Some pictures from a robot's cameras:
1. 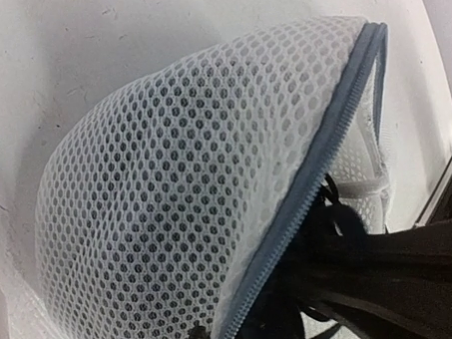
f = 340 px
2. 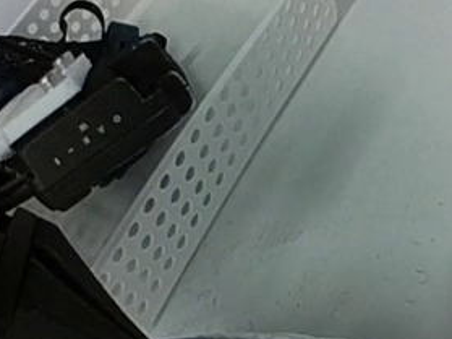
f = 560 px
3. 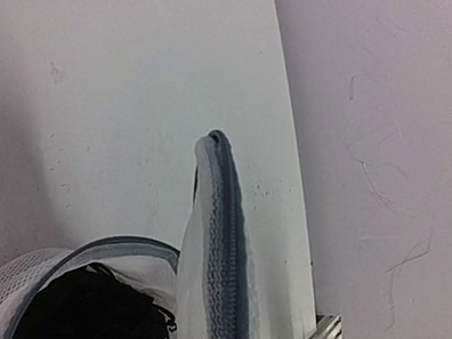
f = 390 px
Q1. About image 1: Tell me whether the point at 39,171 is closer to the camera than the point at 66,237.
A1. No.

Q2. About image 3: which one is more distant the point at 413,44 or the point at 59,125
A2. The point at 413,44 is further away.

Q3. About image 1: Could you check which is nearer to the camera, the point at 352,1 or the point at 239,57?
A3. Should be the point at 239,57.

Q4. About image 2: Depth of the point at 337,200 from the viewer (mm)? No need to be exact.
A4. Depth: 329 millimetres.

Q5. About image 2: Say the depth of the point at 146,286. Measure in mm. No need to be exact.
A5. The point at 146,286 sits about 304 millimetres away.

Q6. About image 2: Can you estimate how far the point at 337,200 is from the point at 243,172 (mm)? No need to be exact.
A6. Roughly 66 millimetres in a straight line.

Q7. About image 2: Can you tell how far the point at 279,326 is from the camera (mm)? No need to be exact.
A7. Close to 301 millimetres.

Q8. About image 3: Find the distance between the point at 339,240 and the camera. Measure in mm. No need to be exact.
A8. Depth: 721 millimetres.

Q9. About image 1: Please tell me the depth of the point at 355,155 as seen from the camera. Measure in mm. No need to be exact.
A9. Depth: 174 millimetres.

